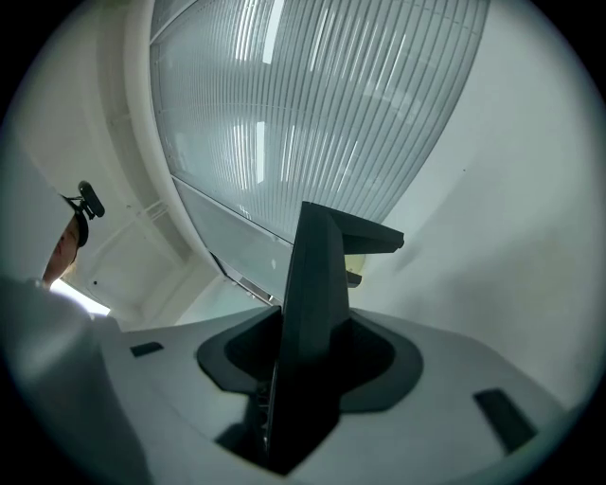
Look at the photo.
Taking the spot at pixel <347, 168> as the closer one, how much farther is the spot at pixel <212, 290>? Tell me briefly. Approximately 73.4 inches.
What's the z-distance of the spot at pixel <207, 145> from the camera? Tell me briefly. About 21.4 inches from the camera.
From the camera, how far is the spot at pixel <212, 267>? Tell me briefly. 94.1 inches.
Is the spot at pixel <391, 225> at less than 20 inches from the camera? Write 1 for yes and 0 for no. 1
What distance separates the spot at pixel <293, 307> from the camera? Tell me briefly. Maybe 3.5 inches.
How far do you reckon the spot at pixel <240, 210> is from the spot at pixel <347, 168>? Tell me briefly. Roughly 23.9 inches.
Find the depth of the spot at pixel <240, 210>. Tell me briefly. The camera is 29.1 inches from the spot at pixel <240, 210>.
